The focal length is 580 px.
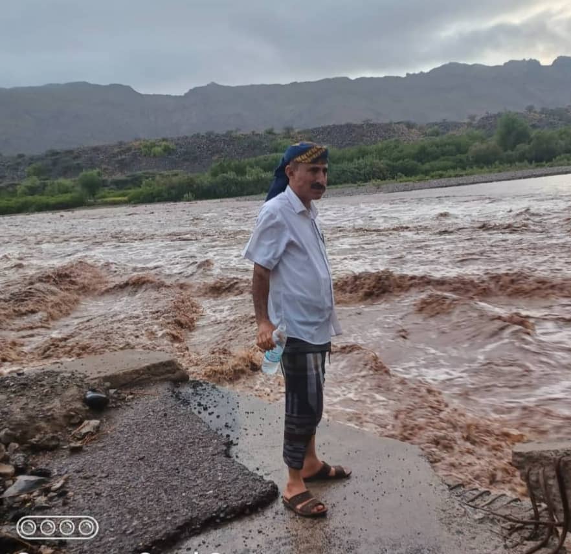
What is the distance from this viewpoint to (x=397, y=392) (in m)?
5.36

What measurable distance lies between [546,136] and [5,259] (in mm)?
47337

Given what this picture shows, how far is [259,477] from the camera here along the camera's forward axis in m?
3.30

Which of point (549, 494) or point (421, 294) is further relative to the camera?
point (421, 294)

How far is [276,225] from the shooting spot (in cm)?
289

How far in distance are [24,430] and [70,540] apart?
1393 millimetres

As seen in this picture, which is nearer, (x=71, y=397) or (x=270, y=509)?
(x=270, y=509)

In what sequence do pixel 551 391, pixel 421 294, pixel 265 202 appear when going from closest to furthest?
1. pixel 265 202
2. pixel 551 391
3. pixel 421 294

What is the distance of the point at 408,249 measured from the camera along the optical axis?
13.1 metres

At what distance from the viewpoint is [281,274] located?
293 cm

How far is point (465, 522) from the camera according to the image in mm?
2828

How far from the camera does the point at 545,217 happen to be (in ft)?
52.9

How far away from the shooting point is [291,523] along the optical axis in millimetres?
2895

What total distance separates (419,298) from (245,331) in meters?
2.75

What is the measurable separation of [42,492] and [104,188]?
194ft

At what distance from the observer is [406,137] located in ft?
242

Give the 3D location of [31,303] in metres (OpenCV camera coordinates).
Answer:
(-4.34, 0.46, 9.94)

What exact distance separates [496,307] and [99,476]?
6278 mm

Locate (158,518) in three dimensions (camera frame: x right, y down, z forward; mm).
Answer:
(-627, 1189, 2871)

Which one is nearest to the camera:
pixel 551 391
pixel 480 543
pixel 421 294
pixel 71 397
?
pixel 480 543

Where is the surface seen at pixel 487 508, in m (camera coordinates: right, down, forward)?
(1.03, 1.18, 2.96)

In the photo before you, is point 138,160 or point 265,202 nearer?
point 265,202

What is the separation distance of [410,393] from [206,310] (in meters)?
4.85
